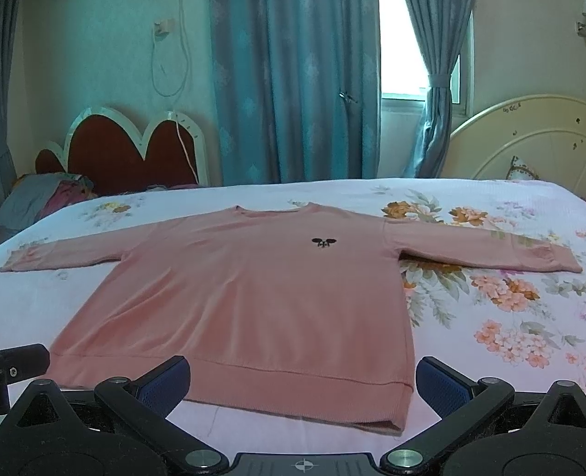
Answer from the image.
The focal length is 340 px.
**The surface at (455, 306) is further than the surface at (220, 410) by how much? Reply in plain English.**
The surface at (455, 306) is 14.3 centimeters farther back.

**Is the surface at (139, 374) further back in the scene than the surface at (136, 190)? (yes/no)**
no

**How far is it from the surface at (554, 172) over to the surface at (455, 306)? Reply in plain English.**
Best guess: 182.6 centimeters.

**Estimate the distance from the camera to the surface at (366, 283). Reply in plain English.**
It's 50.9 centimeters away.

**Work out how far the surface at (139, 374) is from the surface at (103, 26). Reply in plain English.**
Approximately 225.1 centimeters.

**the depth at the surface at (103, 26)? Reply in plain English.**
Somewhere near 163.0 centimeters.

**Depth of the surface at (554, 172) from the viewer? Reply in plain English.**
Depth: 159.3 centimeters.

